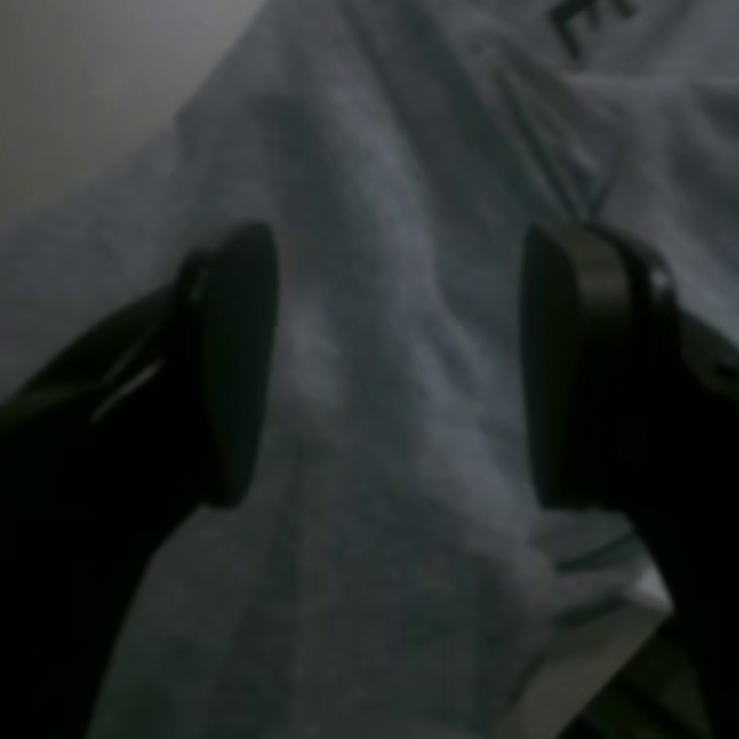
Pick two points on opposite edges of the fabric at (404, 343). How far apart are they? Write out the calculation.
True span ≈ 19.2 cm
Endpoints: (203, 86), (608, 604)
Apparent span = sqrt((608 - 203)^2 + (604 - 86)^2) = 658 px
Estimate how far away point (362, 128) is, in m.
0.188
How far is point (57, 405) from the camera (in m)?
0.070
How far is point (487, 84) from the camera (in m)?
0.191
